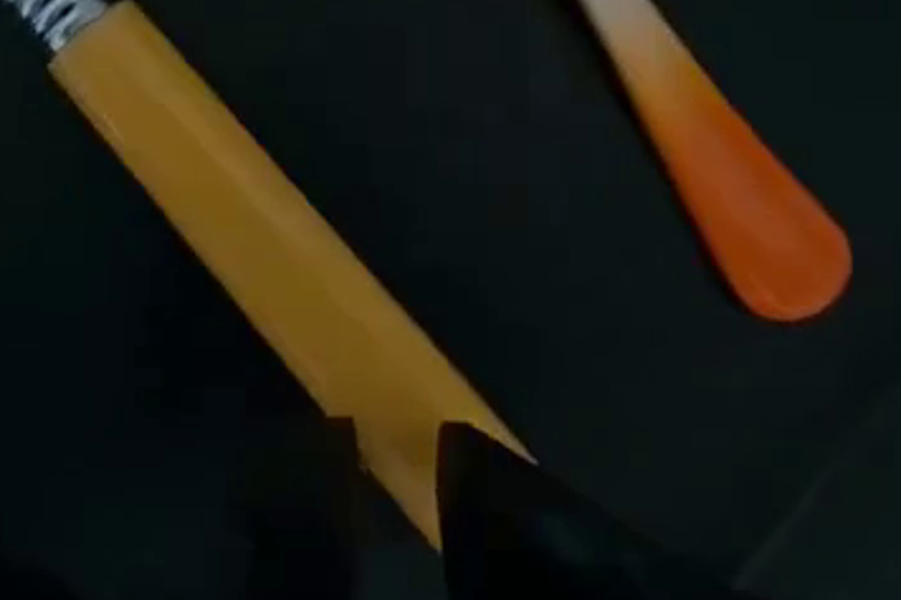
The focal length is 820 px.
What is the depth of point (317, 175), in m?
0.11
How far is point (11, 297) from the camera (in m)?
0.11
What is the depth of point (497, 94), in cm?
11.2
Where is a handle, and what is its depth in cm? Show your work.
Location: (363, 358)
Edge pixels: (82, 34), (436, 447)
Size in pixels = √((436 − 82)² + (447 − 34)²) = 544 px
Actual size ≈ 6.6 cm
Distance = focal length × actual size / size in pixels = 820 × 6.6 / 544 = 9.9 cm
